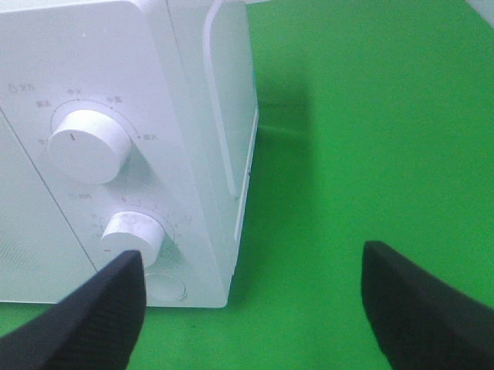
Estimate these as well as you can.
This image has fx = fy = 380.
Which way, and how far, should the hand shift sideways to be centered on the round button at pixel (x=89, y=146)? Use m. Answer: 0.076 meters to the left.
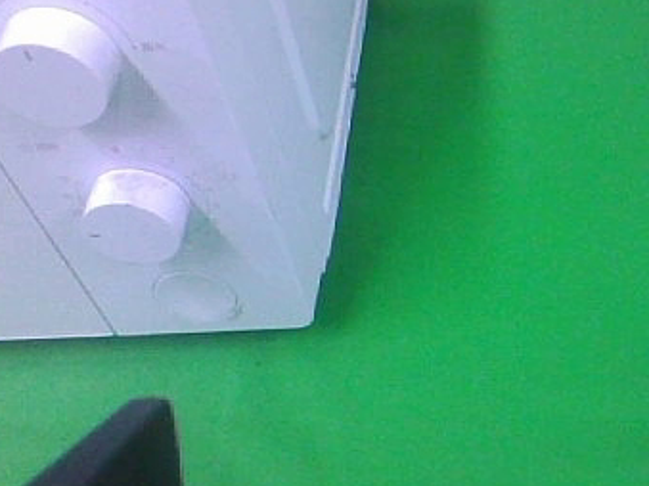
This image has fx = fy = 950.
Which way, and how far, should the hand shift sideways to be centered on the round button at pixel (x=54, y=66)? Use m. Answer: 0.111 meters to the left.
